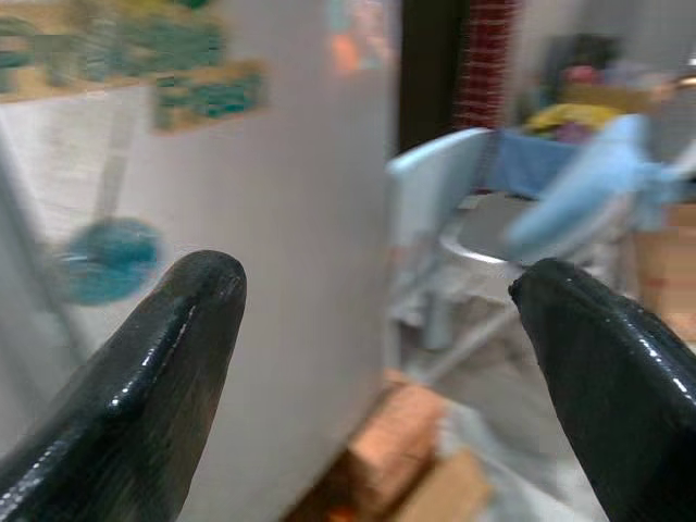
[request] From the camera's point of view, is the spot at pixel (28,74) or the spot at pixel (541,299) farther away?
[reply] The spot at pixel (28,74).
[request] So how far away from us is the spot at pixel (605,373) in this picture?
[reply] About 7.3 cm.
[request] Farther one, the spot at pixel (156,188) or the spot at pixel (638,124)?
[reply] The spot at pixel (638,124).
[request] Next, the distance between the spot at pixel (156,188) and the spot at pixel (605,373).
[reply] About 34.7 cm.
